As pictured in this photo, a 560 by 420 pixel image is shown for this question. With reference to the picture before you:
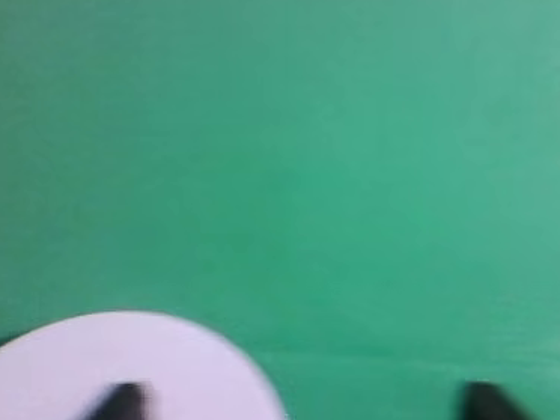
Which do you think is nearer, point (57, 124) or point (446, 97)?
point (57, 124)

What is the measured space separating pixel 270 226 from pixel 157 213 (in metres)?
0.039

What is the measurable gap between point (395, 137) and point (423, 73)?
2.7 centimetres

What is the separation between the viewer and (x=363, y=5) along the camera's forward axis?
270mm

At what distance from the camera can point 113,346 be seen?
22.9 centimetres

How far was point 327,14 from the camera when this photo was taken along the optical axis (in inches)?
10.48

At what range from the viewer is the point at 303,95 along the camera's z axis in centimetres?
26.2

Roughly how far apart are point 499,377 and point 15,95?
194mm

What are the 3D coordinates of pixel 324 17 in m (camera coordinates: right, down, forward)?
(0.016, -0.068, 0.266)

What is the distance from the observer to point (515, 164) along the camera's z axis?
280mm

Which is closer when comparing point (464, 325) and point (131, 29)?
point (131, 29)

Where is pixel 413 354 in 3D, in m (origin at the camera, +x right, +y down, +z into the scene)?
(0.048, 0.052, 0.264)

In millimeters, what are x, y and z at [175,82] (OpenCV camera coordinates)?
(-35, -43, 251)

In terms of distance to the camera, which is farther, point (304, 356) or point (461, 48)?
point (461, 48)

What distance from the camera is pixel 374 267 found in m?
0.263

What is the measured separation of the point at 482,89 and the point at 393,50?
3.8cm

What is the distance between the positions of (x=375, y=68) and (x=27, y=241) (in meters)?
0.133

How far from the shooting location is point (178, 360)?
236 millimetres

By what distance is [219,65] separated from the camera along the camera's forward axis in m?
0.255

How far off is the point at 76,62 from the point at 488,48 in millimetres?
149

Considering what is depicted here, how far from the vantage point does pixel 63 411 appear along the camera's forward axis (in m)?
0.224
